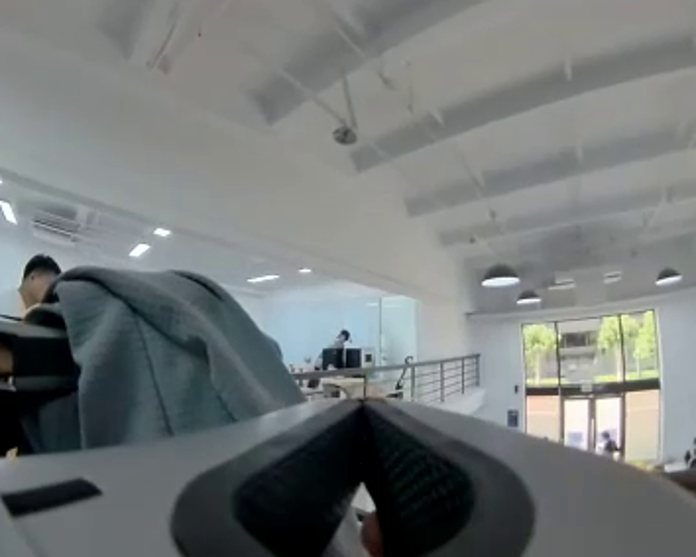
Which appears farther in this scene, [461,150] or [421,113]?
[461,150]

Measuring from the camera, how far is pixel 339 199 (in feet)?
12.26

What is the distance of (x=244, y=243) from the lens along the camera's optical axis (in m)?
2.70

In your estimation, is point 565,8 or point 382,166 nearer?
point 565,8

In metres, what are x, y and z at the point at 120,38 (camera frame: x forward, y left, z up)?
(1.611, 1.857, 1.846)

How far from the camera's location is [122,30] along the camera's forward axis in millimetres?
1553

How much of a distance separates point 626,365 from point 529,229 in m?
4.20

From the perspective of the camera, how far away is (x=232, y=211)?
262.1 centimetres

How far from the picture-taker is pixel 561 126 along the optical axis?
278.7 cm

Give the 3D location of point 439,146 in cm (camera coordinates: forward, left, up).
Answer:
(341.0, -114.9, 165.6)

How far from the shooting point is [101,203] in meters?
1.79

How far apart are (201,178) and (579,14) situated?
3.52 meters

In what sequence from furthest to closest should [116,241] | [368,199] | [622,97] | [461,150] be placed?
[116,241] → [368,199] → [461,150] → [622,97]

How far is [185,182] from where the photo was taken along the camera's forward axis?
7.468ft

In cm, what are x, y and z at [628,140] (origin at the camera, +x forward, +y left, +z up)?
(272.1, -370.4, 175.4)

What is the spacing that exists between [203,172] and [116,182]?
749 mm

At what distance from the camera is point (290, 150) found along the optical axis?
3153 mm

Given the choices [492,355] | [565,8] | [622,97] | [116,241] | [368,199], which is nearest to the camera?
[565,8]

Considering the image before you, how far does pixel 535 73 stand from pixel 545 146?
1.29 metres

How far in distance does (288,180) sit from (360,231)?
51.14 inches

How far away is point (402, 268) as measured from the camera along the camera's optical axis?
185.64 inches

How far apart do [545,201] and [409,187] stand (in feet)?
7.65
